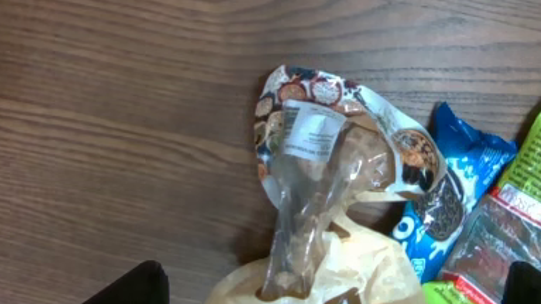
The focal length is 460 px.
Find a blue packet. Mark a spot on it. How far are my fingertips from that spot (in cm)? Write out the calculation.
Where the fingertips would meet: at (323, 288), depth ≈ 9.5 cm
Blue packet: at (478, 153), depth ≈ 29.9 cm
Forward = object depth - fingertip depth = 29.9 - 9.5 = 20.4 cm
Right of the fingertips ≈ 9.9 cm
Down from the fingertips ≈ -1.6 cm
Distance = √(forward² + right² + down²) = √(20.4² + 9.9² + (-1.6)²) = 22.7 cm
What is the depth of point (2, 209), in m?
0.328
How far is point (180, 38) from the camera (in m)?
0.321
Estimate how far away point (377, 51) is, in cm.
32.5
